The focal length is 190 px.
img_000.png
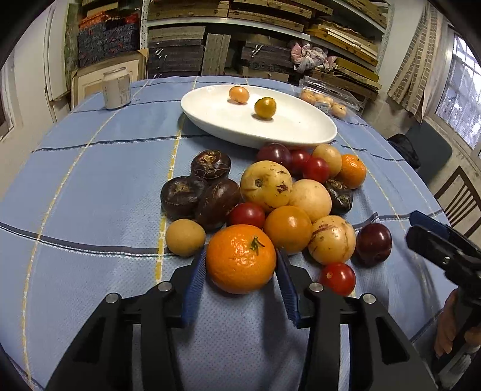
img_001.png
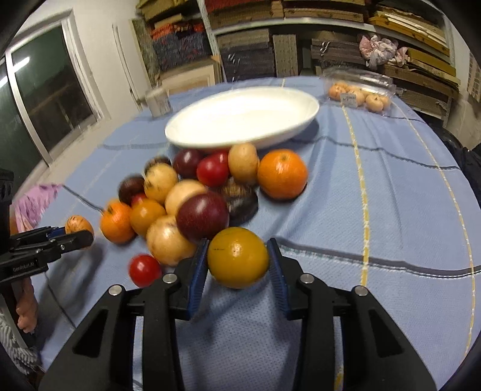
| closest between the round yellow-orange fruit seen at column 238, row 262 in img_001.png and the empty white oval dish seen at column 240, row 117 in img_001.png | The round yellow-orange fruit |
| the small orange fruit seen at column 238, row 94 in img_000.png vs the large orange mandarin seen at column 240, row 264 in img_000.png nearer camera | The large orange mandarin |
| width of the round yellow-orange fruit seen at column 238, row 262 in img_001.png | 3.6 cm |
